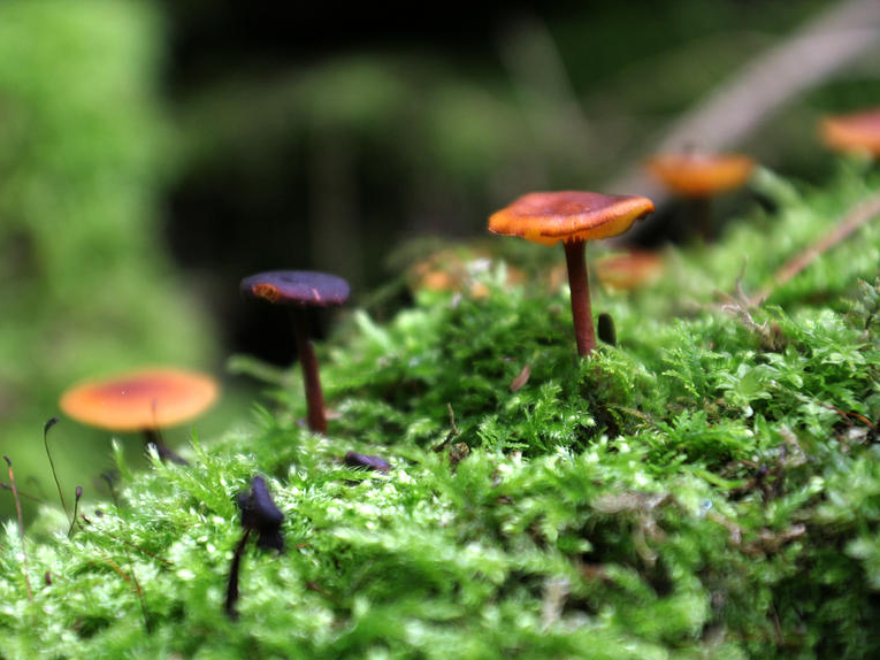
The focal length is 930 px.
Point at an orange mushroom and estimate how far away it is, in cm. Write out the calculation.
Position in the image: (573, 235)
Endpoints: (558, 192), (595, 346)
Size in pixels = √((595 − 558)² + (346 − 192)²) = 158 px
Physical size ≈ 1.9 cm
Depth = focal length × physical size / size in pixels = 930 × 1.9 / 158 = 11.2 cm
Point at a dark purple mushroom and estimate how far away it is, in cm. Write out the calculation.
Position in the image: (297, 304)
Endpoints: (291, 270), (324, 432)
Size in pixels = √((324 − 291)² + (432 − 270)²) = 165 px
Physical size ≈ 2.1 cm
Depth = focal length × physical size / size in pixels = 930 × 2.1 / 165 = 11.8 cm
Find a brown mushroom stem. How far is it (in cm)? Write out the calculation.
Position in the image: (310, 371)
Endpoints: (297, 308), (321, 432)
Size in pixels = √((321 − 297)² + (432 − 308)²) = 126 px
Physical size ≈ 1.7 cm
Depth = focal length × physical size / size in pixels = 930 × 1.7 / 126 = 12.5 cm
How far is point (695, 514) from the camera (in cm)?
9.3
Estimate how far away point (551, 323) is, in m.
0.131
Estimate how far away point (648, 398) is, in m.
0.113
